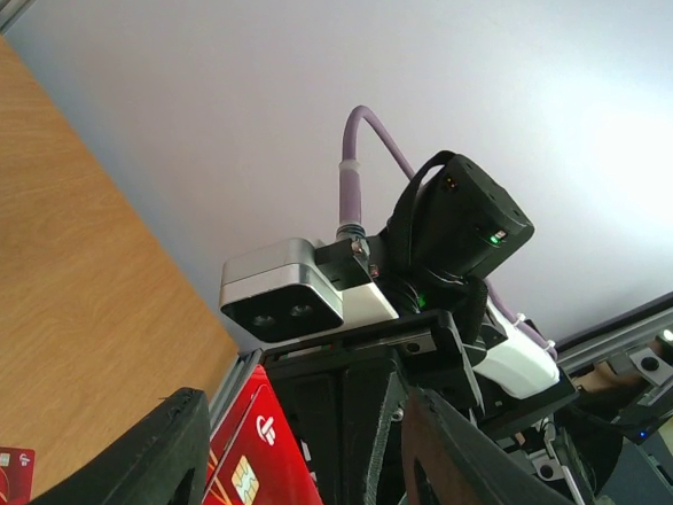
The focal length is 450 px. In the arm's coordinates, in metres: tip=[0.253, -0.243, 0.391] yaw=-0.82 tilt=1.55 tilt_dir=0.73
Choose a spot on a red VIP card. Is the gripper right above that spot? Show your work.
Red VIP card: at (261, 488)
Going straight down, the gripper lands at: (214, 460)
Offset right in the picture: about 0.021 m
Offset up in the picture: about 0.006 m, after correcting for the viewing angle (in raw pixels, the point is below the landing spot)
Picture right, in the arm's axes = (cos(yaw), sin(yaw)) = (cos(-0.82), sin(-0.82)) = (0.682, -0.731)
Picture up, in the arm's axes = (-sin(yaw), cos(yaw)) = (0.731, 0.682)
Move = offset right * picture right + offset up * picture up = 0.021 * (0.682, -0.731) + 0.006 * (0.731, 0.682) = (0.019, -0.011) m
Target = tip + move = (0.253, -0.243) + (0.019, -0.011) = (0.272, -0.254) m
Length of the move = sqrt(0.019^2 + (-0.011)^2) = 0.022 m
Lined up (within 0.02 m)? 0.022 >= 0.02, so no
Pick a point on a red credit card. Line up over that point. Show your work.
Red credit card: at (1, 471)
Going straight down, the gripper lands at: (214, 460)
Offset right in the picture: about 0.057 m, after correcting for the viewing angle (in raw pixels, the point is left of the landing spot)
Offset up in the picture: about 0.185 m, after correcting for the viewing angle (in raw pixels, the point is below the landing spot)
Picture right, in the arm's axes = (cos(yaw), sin(yaw)) = (cos(-0.82), sin(-0.82)) = (0.682, -0.731)
Picture up, in the arm's axes = (-sin(yaw), cos(yaw)) = (0.731, 0.682)
Move = offset right * picture right + offset up * picture up = 0.057 * (0.682, -0.731) + 0.185 * (0.731, 0.682) = (0.174, 0.085) m
Target = tip + move = (0.253, -0.243) + (0.174, 0.085) = (0.427, -0.158) m
Length of the move = sqrt(0.174^2 + 0.085^2) = 0.194 m
Lined up before moving (within 0.02 m)? 0.194 >= 0.02, so no
